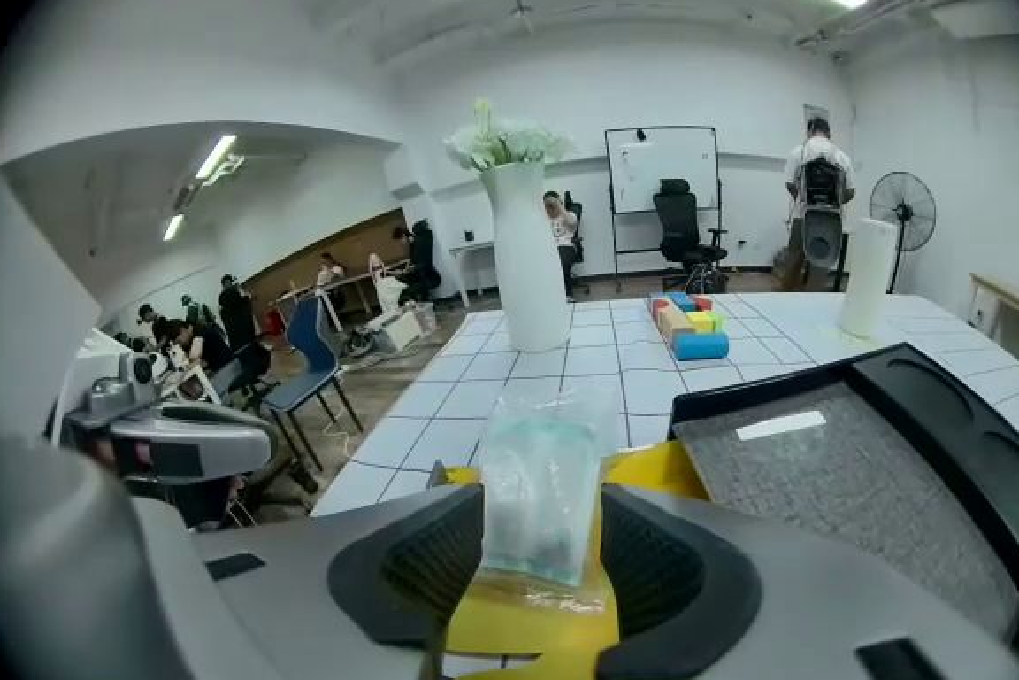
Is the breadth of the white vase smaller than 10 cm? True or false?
True.

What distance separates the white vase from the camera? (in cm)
32.2

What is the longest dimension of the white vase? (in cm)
23.0

